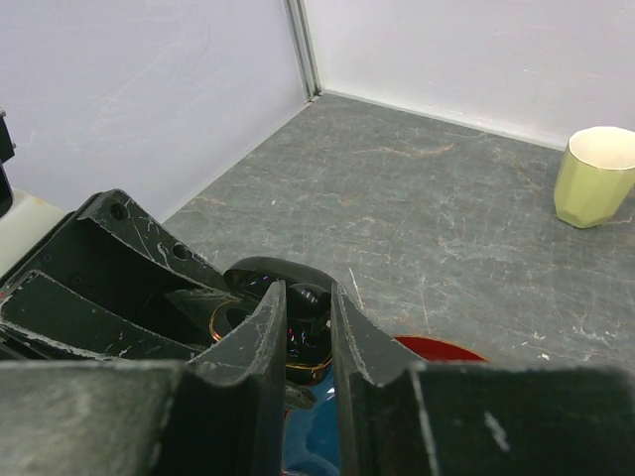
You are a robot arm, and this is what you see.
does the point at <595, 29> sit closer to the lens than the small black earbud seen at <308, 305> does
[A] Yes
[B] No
B
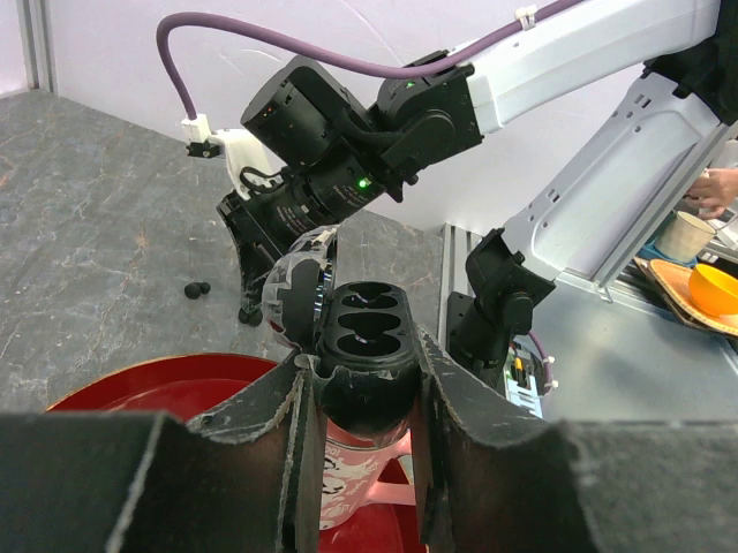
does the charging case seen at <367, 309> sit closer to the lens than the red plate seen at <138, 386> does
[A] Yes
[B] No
A
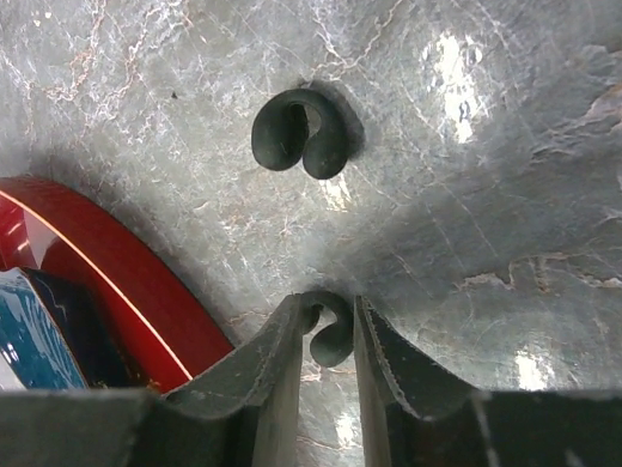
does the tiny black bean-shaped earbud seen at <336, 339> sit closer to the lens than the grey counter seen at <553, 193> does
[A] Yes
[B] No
B
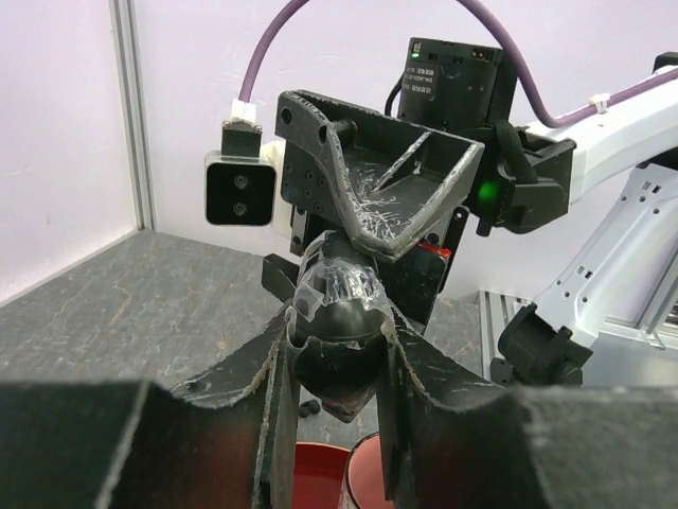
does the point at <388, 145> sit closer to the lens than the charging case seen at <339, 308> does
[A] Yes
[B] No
B
